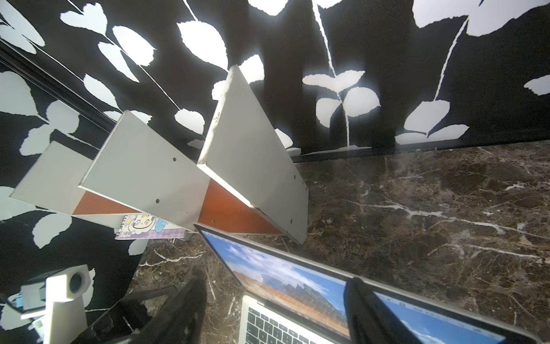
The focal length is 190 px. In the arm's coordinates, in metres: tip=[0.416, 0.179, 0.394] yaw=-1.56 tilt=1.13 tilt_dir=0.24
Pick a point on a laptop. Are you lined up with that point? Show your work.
Laptop: at (279, 281)
Spot straight below the gripper: (333, 307)
Offset right in the picture ~ -0.061 m
Offset up in the picture ~ 0.026 m
Picture right, in the arm's axes = (cos(yaw), sin(yaw)) = (cos(-1.56), sin(-1.56)) = (0.011, -1.000)
Picture up, in the arm's axes = (-sin(yaw), cos(yaw)) = (1.000, 0.011)
Move = offset right * picture right + offset up * picture up = -0.061 * (0.011, -1.000) + 0.026 * (1.000, 0.011) = (0.025, 0.061) m
New position = tip + move = (0.416, 0.179) + (0.025, 0.061) = (0.441, 0.240) m
Length of the move = sqrt(0.025**2 + 0.061**2) = 0.066 m
Lined up (within 0.02 m)? 0.066 >= 0.02, so no
